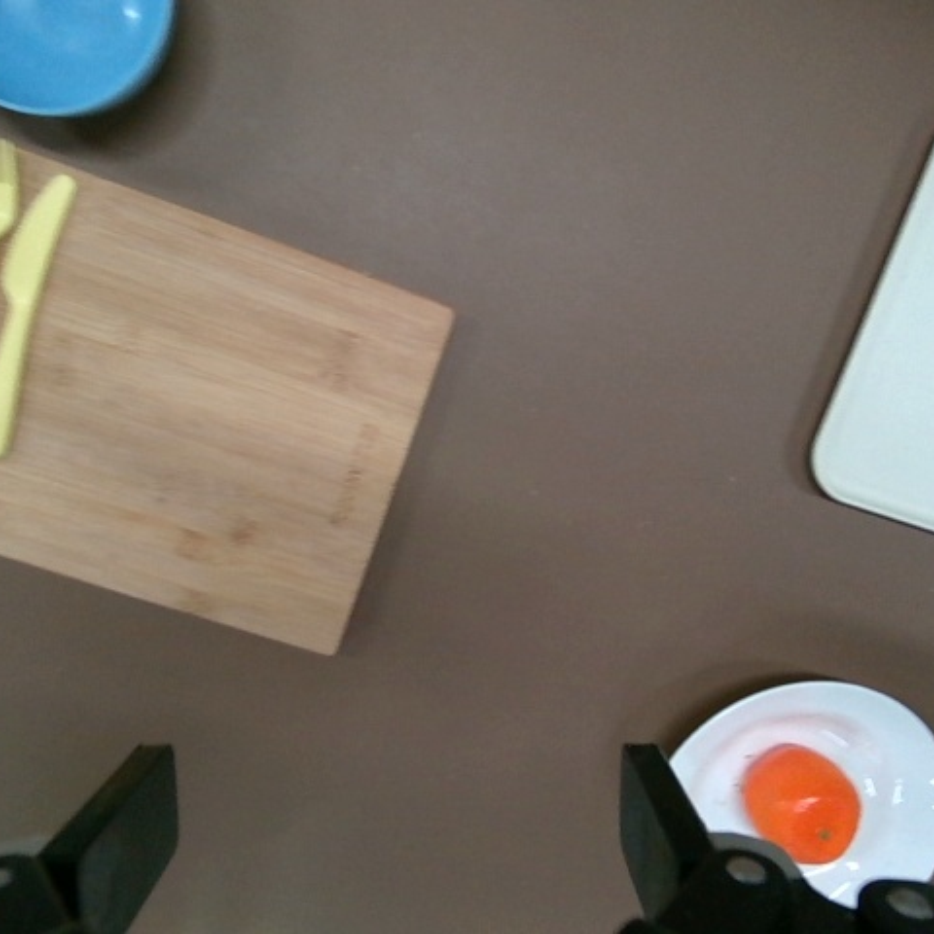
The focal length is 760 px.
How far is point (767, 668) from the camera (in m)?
0.53
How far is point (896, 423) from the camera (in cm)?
50.2
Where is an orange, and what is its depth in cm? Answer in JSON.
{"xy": [802, 802], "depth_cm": 50.0}
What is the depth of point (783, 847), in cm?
50.6
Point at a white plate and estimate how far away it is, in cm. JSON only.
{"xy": [890, 754], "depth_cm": 53.9}
